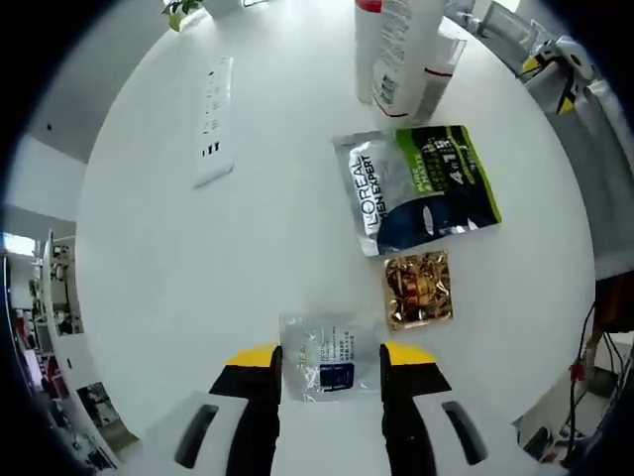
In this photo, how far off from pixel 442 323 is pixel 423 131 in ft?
0.628

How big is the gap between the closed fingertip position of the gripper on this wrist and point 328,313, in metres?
0.051

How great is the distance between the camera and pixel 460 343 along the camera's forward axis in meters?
0.161

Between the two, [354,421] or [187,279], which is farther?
[187,279]

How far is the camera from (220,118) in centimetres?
20.4

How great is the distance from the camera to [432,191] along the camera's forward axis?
0.172m

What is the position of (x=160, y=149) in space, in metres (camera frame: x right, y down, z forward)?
(-0.249, -0.153, 0.212)

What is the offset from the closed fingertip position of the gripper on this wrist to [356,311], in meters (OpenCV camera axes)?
(0.028, 0.001, 0.049)

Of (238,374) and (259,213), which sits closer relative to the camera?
(238,374)

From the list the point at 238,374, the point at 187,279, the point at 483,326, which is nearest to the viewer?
the point at 238,374

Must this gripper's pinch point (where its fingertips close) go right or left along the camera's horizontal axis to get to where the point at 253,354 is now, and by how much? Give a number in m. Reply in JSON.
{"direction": "left", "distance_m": 0.035}

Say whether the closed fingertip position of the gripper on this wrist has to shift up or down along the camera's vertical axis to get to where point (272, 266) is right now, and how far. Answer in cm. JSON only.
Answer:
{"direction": "up", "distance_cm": 3.7}

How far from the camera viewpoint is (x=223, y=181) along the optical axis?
19.4 centimetres

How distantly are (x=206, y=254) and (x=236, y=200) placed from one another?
0.205ft

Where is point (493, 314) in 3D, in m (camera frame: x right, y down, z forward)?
(0.174, 0.066, 0.159)

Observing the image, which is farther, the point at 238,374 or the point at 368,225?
the point at 368,225

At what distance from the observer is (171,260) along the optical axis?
19.3cm

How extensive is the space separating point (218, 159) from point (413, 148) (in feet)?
0.682

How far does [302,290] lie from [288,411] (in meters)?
0.134

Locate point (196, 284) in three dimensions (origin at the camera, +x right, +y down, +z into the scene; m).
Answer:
(-0.136, 0.034, 0.187)

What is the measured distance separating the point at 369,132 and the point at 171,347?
331 mm

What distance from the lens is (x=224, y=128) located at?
0.201m

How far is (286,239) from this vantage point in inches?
7.19

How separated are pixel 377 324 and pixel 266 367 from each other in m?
0.113

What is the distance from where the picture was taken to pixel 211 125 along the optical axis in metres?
0.204

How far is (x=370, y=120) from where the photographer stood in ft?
0.609

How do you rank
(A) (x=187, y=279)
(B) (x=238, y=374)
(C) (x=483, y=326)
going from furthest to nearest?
(A) (x=187, y=279)
(C) (x=483, y=326)
(B) (x=238, y=374)
